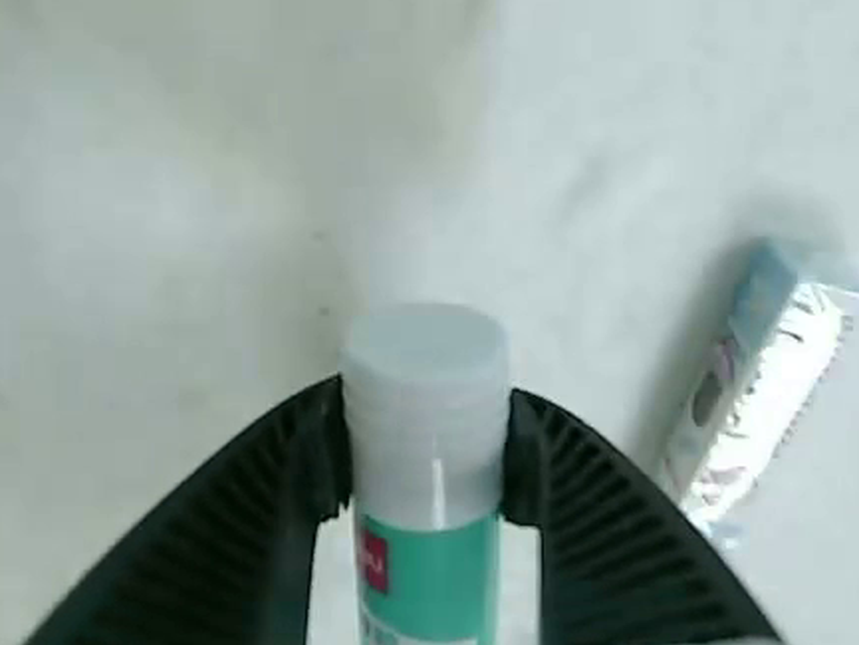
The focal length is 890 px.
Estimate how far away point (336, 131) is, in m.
0.156
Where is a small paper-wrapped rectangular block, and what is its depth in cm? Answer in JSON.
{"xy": [760, 391], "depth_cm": 16.1}
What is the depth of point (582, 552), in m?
0.098
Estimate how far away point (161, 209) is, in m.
0.163
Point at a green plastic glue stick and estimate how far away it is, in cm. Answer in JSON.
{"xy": [429, 552], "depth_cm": 12.4}
